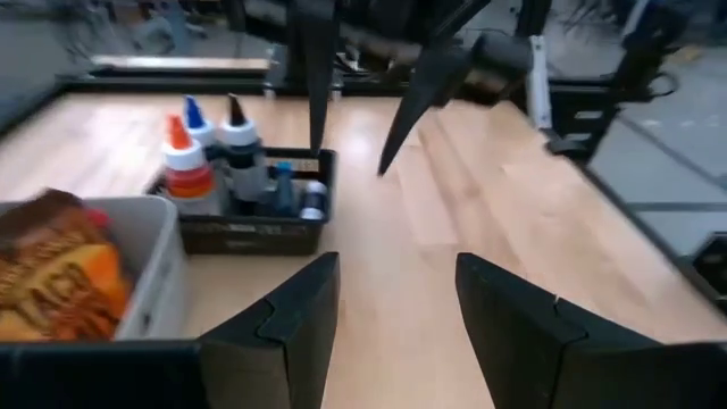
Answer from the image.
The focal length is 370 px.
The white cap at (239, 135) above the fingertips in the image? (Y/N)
Y.
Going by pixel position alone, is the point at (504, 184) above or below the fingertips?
Above.
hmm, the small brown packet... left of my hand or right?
Left.
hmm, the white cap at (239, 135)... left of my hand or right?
Left.
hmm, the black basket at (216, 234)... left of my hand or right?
Left.
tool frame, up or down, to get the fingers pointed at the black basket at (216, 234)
Down.
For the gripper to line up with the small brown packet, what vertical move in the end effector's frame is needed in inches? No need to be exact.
Down: 2 in.
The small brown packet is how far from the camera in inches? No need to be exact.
Approx. 7 in.
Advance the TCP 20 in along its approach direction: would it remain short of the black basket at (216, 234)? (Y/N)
N.
